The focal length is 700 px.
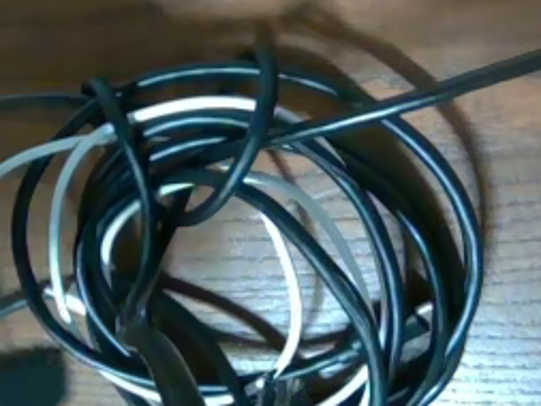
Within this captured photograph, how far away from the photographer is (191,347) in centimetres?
22.0

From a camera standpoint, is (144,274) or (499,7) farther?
(144,274)

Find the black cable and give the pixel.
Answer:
(456, 248)

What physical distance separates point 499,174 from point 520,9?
0.138ft

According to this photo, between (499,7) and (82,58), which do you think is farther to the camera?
(82,58)

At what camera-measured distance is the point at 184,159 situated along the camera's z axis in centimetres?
19.5

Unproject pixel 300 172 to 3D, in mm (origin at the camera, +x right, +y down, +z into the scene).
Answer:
(8, -9, 201)

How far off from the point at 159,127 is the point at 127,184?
2.1 cm

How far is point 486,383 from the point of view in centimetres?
19.5

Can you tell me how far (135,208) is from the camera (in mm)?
204

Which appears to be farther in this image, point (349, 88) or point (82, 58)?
point (82, 58)

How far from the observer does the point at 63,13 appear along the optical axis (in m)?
0.22

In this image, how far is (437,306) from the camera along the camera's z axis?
188 mm

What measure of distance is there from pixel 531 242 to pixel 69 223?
0.14 meters

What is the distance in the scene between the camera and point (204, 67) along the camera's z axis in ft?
0.65

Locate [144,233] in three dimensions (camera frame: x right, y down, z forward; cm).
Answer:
(-3.7, 0.9, 19.8)

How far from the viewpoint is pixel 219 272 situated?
21.6cm

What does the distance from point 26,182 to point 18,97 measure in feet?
0.11
